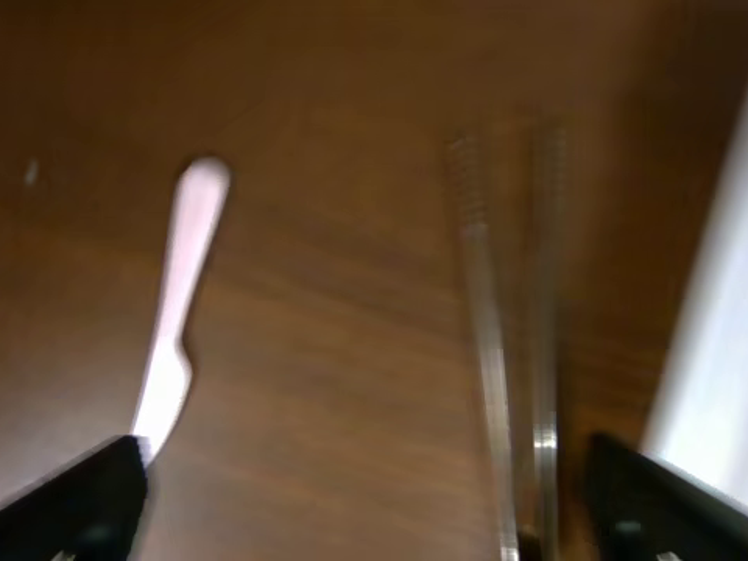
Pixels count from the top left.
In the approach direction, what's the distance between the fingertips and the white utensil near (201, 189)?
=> 17.7 centimeters
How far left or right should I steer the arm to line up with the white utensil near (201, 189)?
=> Left: 8.3 centimeters
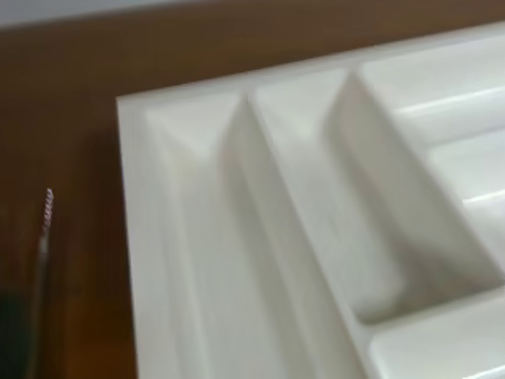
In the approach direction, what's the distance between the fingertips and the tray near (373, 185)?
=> 23.3 centimeters
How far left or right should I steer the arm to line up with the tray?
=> Right: 6.8 centimeters
